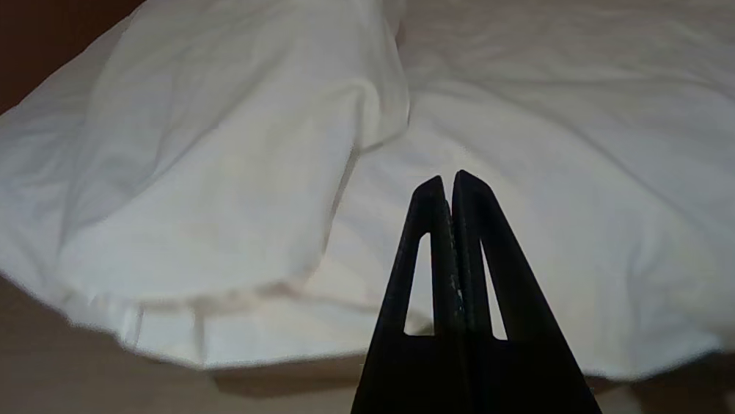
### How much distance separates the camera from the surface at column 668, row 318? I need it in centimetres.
44.4 centimetres.

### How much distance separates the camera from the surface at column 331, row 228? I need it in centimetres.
46.4 centimetres.

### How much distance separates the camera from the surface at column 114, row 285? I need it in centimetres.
44.5 centimetres.

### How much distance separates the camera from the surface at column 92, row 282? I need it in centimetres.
44.7 centimetres.

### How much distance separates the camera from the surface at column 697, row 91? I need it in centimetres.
44.6 centimetres.

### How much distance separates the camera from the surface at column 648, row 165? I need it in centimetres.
41.2 centimetres.

